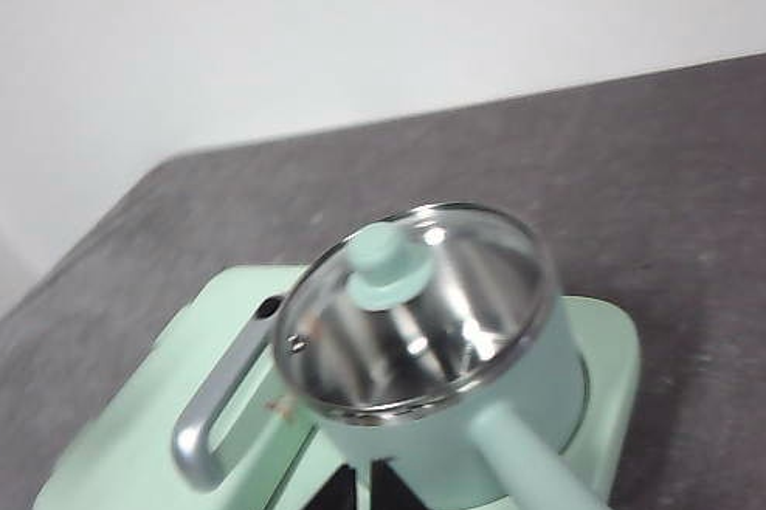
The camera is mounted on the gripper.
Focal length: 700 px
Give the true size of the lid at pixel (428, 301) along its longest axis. The overall length of the lid at pixel (428, 301) works out to 147 mm.
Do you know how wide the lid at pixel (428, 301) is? The lid at pixel (428, 301) is approximately 94 mm in width.
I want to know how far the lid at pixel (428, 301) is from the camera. Along the camera's viewing axis, the lid at pixel (428, 301) is 348 mm out.
